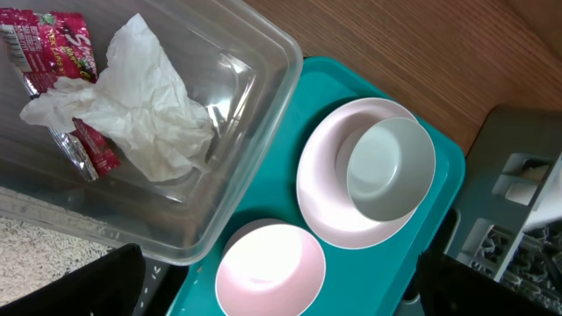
Q1. Which direction and how far sideways to align the fingertips with the pink plate @ (336, 222)?
A: right: 6.9 centimeters
B: left: 6.9 centimeters
A1. A

Q2. how should u move the fingers to reach the white tissue (side, height, depth)
A: right: 12.2 centimeters, up: 0.6 centimeters and forward: 16.4 centimeters
B: left: 12.2 centimeters, up: 0.6 centimeters and forward: 16.4 centimeters
A2. B

Q3. Looking at the image, is the red wrapper @ (46, 38) situated on the gripper's left or right?
A: left
B: right
A3. A

Q4. Is it a move to the right to line the TCP up with the small white bowl @ (272, 267)?
A: Yes
B: No
A4. B

Q5. Up or down, going by the wrist camera, to point the end effector at the red wrapper @ (46, 38)?
A: up
B: down
A5. A

Q6. Teleop check — nudging the hand 44 centimeters forward, would it still be short of the pink plate @ (336, 222)?
A: Yes
B: No
A6. B

